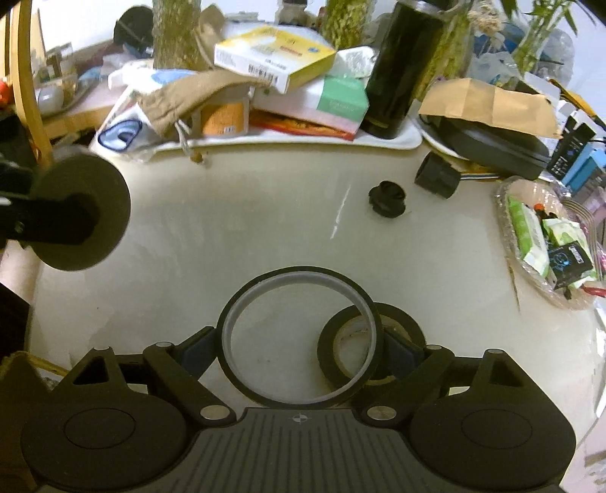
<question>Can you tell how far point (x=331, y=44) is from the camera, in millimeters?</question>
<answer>336</answer>
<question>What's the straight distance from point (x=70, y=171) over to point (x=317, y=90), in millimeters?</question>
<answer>276</answer>
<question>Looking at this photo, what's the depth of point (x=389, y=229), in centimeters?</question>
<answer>26.9</answer>
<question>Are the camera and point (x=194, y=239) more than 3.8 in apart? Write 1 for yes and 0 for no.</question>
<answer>1</answer>
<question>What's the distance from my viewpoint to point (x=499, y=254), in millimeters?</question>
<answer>280</answer>
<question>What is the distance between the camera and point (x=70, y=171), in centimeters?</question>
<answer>8.9</answer>
